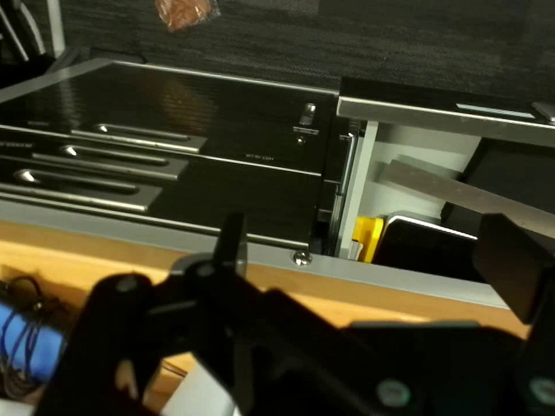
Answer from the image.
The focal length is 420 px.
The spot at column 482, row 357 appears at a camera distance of 85 millimeters.
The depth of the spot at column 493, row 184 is 450 millimeters.
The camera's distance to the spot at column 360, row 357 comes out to 73 millimeters.
